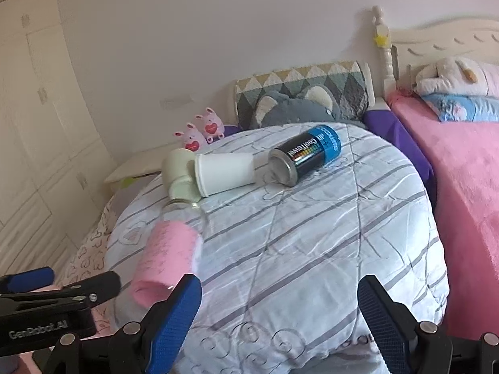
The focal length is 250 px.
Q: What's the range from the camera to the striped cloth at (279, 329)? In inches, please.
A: 8.0
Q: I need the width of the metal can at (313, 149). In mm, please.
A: 59
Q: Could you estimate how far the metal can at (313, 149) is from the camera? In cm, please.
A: 35.8
